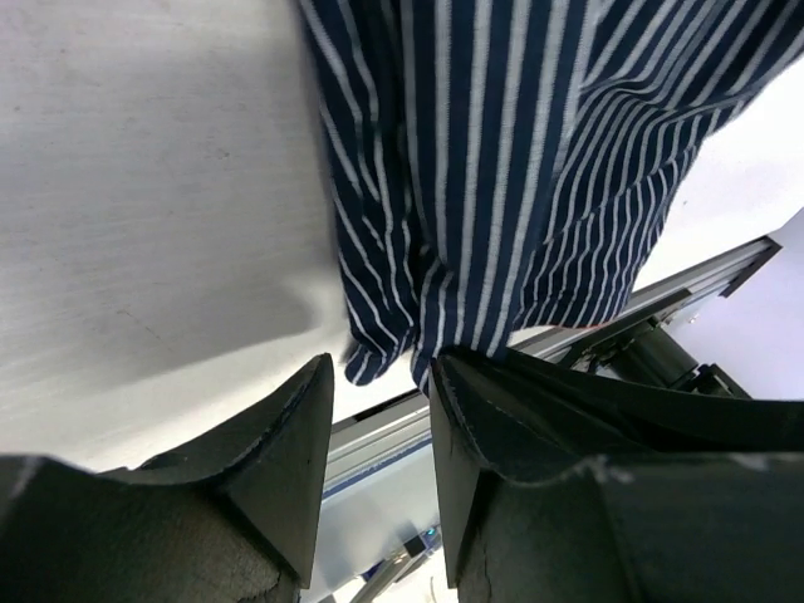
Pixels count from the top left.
Operator: Work out how far left or right the striped fabric at x=515, y=141 is from the claw.
(a) left by 3 centimeters
(b) right by 3 centimeters
Robot: b
Operator: How far past the fingertips, in the pointing direction, is the striped fabric at x=515, y=141? No need to be exact.
Robot: 1 centimeter
